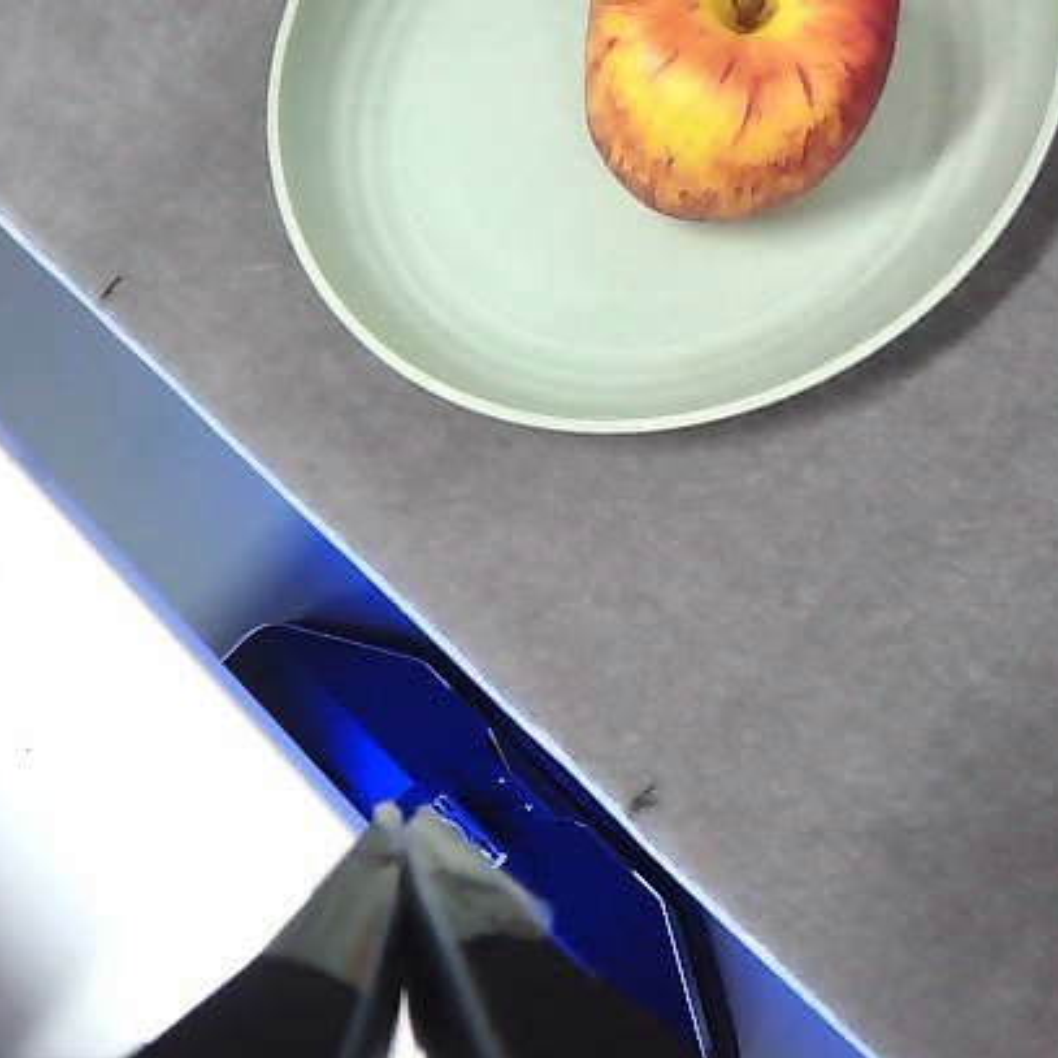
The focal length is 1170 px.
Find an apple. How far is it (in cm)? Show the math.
Pixel: (726, 105)
Endpoints: (588, 110), (872, 110)
Size in pixels = 872 - 588 = 284 px
True size ≈ 6.1 cm
Depth = focal length * true size / size in pixels = 1170 * 6.1 / 284 = 25.1 cm
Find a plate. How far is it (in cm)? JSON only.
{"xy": [458, 222], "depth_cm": 32.8}
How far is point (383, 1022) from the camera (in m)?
0.110
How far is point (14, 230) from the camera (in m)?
0.368
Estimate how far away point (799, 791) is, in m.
0.282
